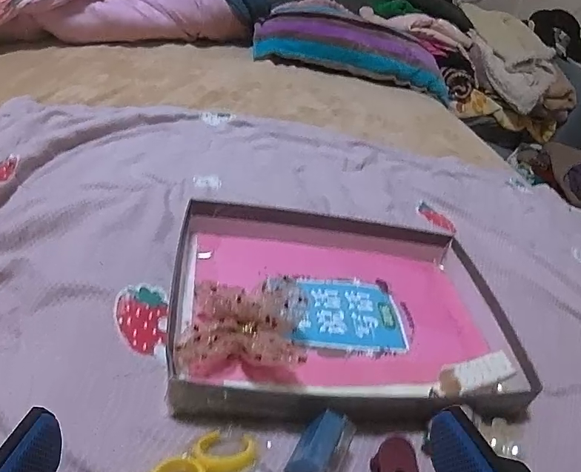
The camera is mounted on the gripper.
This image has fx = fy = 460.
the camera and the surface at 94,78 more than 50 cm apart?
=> yes
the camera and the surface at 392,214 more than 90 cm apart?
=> no
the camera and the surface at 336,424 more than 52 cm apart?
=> no
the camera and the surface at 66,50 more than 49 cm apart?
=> yes
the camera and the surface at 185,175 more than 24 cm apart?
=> yes
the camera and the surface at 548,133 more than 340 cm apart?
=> no
